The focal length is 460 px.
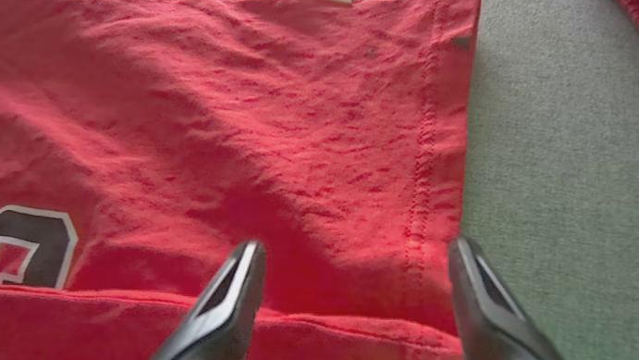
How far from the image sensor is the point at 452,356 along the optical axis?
0.375ft

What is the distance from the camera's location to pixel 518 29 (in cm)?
20.5

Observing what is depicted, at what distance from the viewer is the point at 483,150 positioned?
169 millimetres

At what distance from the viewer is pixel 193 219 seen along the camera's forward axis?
164 millimetres

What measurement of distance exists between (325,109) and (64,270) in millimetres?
111

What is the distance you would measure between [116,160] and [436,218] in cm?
12.3

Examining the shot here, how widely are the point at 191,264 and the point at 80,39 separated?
133mm

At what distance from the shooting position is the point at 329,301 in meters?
0.14

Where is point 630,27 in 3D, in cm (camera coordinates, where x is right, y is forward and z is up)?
(13.7, 19.6, 6.8)

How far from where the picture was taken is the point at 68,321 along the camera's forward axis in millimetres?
144

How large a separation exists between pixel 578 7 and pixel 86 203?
22.6cm

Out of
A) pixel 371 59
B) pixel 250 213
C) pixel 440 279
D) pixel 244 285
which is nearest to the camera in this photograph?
pixel 244 285

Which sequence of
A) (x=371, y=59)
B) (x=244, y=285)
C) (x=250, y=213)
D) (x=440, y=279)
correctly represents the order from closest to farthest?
1. (x=244, y=285)
2. (x=440, y=279)
3. (x=250, y=213)
4. (x=371, y=59)

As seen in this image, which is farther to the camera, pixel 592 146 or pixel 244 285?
pixel 592 146

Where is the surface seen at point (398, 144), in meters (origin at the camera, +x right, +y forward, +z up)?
(0.029, 0.169, 0.013)

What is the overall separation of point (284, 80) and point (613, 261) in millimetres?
140

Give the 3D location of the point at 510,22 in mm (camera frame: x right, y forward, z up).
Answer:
(88, 209, 72)

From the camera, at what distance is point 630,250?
141 millimetres

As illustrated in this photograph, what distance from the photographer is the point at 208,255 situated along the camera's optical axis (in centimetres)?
15.2

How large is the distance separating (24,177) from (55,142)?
18 millimetres

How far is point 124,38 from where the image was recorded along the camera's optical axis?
0.694ft

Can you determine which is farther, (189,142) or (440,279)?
(189,142)

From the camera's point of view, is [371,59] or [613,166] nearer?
[613,166]
